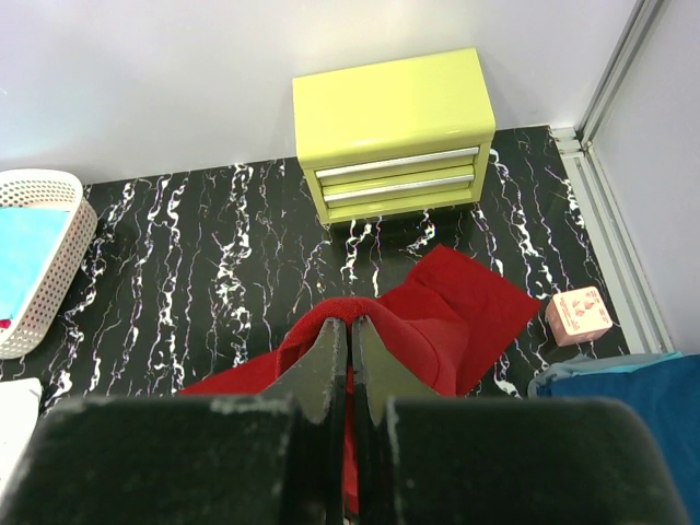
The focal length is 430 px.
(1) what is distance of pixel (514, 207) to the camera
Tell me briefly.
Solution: About 28.5 in from the camera.
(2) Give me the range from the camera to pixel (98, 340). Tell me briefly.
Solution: Close to 28.0 in.
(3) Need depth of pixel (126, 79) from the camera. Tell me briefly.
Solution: Roughly 25.9 in from the viewpoint.
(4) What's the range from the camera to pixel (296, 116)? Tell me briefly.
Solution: About 24.2 in from the camera.
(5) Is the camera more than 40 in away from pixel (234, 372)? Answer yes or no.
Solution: no
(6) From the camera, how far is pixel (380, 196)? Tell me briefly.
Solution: 27.8 in, roughly.
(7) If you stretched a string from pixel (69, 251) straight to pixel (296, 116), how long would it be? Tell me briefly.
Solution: Close to 18.5 in.
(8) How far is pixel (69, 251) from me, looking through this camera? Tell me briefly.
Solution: Its depth is about 29.0 in.
